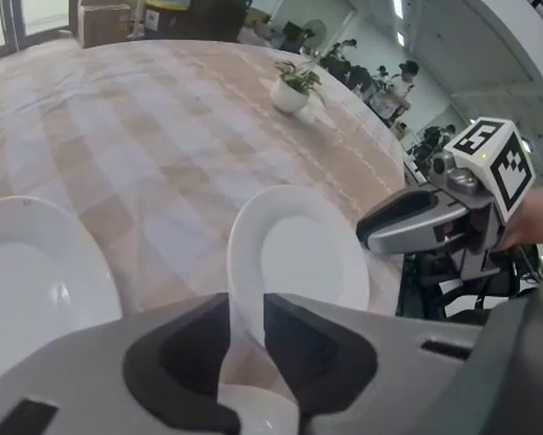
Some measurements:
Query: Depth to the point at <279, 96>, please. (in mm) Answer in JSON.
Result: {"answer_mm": 246}
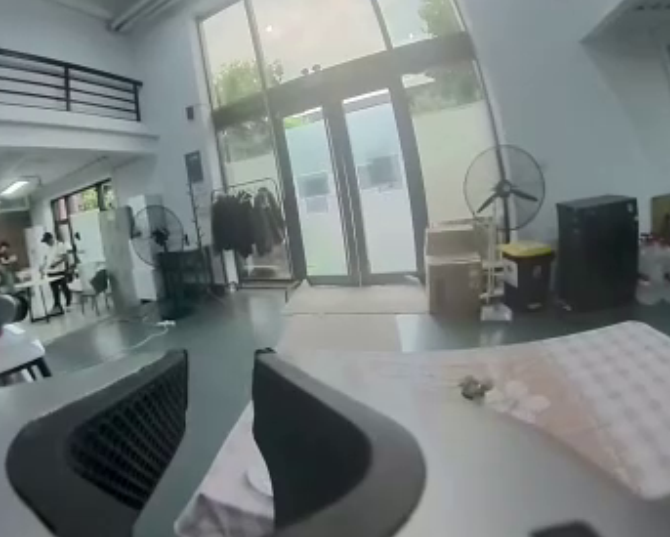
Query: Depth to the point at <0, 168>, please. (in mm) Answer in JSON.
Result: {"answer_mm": 2246}
